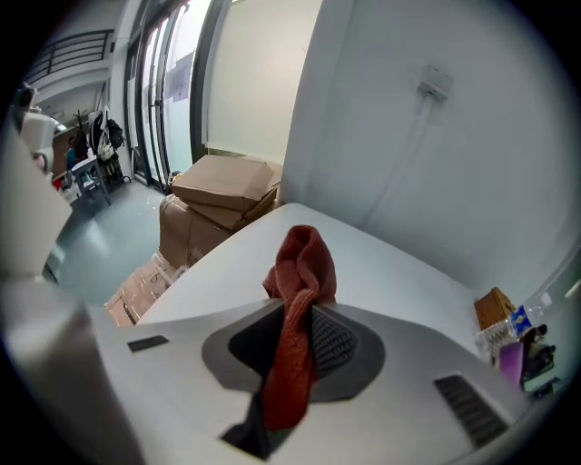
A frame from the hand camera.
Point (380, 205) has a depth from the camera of 40 centimetres.
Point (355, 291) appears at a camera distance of 25 centimetres.
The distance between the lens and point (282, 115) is 58 centimetres.
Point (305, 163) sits 41 centimetres from the camera.
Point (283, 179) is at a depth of 46 centimetres.
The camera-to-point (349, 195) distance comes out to 42 centimetres.
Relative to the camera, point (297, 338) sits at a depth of 8 centimetres.
